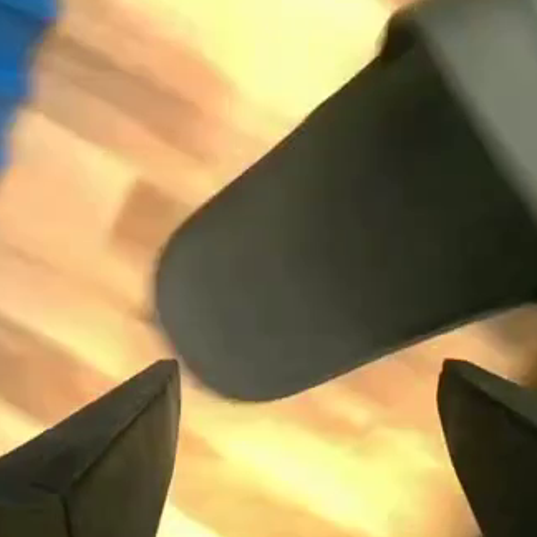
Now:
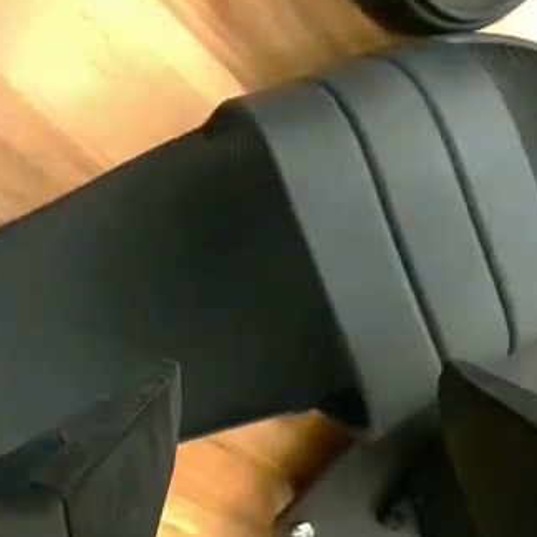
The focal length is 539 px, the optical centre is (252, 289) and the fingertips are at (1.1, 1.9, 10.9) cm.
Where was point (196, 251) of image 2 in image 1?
[396, 175]
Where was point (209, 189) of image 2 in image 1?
[400, 116]
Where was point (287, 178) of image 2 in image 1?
[459, 67]
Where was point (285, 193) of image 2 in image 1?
[458, 86]
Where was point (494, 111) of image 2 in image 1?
out of view
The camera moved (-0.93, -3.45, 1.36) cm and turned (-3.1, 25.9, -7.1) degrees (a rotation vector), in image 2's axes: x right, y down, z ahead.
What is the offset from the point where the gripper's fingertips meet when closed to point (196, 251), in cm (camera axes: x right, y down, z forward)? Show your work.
Same point in image 1: (396, 175)
Lens distortion: small
Without the rotation = (396, 175) rotated by (3.1, -25.9, 7.1) degrees = (163, 150)
Parallax in y = 150 − 251 = -101 px
Pixels from centre = 150 − 289 = -139 px
Depth = (focal length × move down − pixels from centre × move ahead) ÷ parallax = (539 × (-3.45) − (-139) × 1.36) ÷ (-101) = (-1859.55 − (-189.04)) ÷ (-101) = -1670.51 ÷ (-101) = 16.5 cm
Right of the camera = (x − centre x) × depth ÷ focal length = (196 − 252) × 16.5 ÷ 539 = -1.7 cm
Down from the camera = (y − centre y) × depth ÷ focal length = (251 − 289) × 16.5 ÷ 539 = -1.2 cm
Offset = (right, down, depth) − fingertips = (-1.7, -1.2, 16.5) − (1.1, 1.9, 10.9) = (-2.8, -3.1, 5.6) cm
Between the fingers? no
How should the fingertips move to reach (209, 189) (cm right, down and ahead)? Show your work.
Same point in image 1: (400, 116)
Lens distortion: small
Without the rotation = (400, 116) rotated by (3.1, -25.9, 7.1) degrees = (175, 93)
Parallax in y = 93 − 189 = -96 px
Pixels from centre = 93 − 289 = -196 px
Depth = (focal length × move down − pixels from centre × move ahead) ÷ parallax = (539 × (-3.45) − (-196) × 1.36) ÷ (-96) = (-1859.55 − (-266.56)) ÷ (-96) = -1592.99 ÷ (-96) = 16.6 cm
Right of the camera = (x − centre x) × depth ÷ focal length = (209 − 252) × 16.6 ÷ 539 = -1.3 cm
Down from the camera = (y − centre y) × depth ÷ focal length = (189 − 289) × 16.6 ÷ 539 = -3.1 cm
Offset = (right, down, depth) − fingertips = (-1.3, -3.1, 16.6) − (1.1, 1.9, 10.9) = (-2.4, -5.0, 5.7) cm
Between the fingers? no
